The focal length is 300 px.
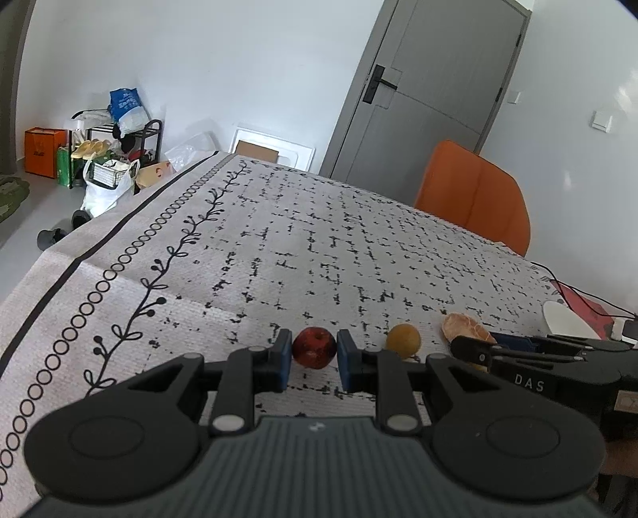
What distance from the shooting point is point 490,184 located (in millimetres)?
785

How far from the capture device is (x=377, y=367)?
0.091 metres

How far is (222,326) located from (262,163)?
13.88 inches

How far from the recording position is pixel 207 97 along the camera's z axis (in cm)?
141.5

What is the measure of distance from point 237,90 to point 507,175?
55.32 inches

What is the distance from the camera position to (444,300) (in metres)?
0.283

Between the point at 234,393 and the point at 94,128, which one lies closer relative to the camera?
the point at 234,393

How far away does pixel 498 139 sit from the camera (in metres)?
1.380

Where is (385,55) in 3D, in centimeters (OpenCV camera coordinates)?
(37.5, -113.8, 128.2)

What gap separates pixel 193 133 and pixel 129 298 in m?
1.701

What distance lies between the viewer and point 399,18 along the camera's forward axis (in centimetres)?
114.4

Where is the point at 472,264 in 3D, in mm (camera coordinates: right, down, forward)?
(228, -2, 392)

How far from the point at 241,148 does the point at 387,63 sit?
956mm

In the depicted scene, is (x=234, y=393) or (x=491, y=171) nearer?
(x=234, y=393)

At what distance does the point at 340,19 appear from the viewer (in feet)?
3.851

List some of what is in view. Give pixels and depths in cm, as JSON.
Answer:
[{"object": "patterned tablecloth", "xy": [319, 246], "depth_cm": 28.8}, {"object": "yellow fruit", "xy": [403, 340], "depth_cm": 19.4}, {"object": "small red apple", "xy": [314, 346], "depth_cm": 13.7}]

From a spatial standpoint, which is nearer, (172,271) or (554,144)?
(172,271)

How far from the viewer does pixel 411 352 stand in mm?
194
